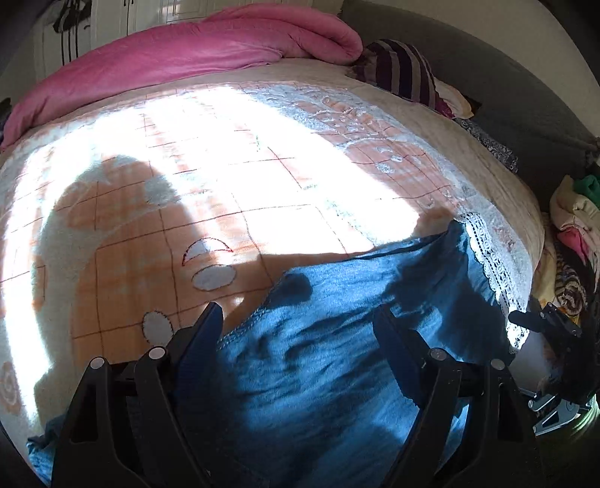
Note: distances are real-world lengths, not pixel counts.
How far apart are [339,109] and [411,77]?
25.67 inches

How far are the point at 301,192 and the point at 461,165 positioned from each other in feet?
1.533

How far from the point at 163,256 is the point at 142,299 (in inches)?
1.68

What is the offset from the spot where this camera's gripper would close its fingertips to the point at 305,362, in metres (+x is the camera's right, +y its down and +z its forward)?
(0.005, 0.041, 0.006)

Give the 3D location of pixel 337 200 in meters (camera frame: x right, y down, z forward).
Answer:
(0.044, -0.052, 0.253)

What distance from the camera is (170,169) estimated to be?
0.760ft

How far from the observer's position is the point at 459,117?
32.02 inches

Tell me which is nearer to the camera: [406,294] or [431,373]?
[431,373]

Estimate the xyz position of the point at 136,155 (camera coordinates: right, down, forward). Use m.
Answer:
(-0.219, -0.124, 0.237)

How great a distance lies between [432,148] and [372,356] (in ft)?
1.622

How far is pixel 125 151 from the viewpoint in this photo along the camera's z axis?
0.238 m

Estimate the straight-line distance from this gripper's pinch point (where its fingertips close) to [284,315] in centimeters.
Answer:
2.9

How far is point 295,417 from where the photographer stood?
4.56 inches

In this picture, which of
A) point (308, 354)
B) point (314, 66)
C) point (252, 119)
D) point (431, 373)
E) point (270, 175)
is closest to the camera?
point (431, 373)

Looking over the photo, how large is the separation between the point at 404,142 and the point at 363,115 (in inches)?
3.89

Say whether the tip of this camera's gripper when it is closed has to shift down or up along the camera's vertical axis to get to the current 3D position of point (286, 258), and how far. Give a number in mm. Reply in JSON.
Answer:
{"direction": "up", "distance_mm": 25}

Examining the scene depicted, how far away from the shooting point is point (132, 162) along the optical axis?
0.746ft

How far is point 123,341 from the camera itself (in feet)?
0.410

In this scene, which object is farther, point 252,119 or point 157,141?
point 252,119

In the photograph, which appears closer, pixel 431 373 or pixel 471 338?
pixel 431 373

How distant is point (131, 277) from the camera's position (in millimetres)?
155

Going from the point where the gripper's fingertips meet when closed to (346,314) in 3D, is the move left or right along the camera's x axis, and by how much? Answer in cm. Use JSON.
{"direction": "right", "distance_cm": 3.7}

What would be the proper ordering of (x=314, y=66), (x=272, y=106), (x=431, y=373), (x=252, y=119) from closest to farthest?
(x=431, y=373) < (x=252, y=119) < (x=272, y=106) < (x=314, y=66)

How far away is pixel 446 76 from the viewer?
0.826 metres

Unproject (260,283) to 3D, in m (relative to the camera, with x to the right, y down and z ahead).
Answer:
(-0.030, 0.029, 0.181)

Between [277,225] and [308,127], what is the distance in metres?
0.223

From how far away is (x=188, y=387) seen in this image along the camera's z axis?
2.65 inches
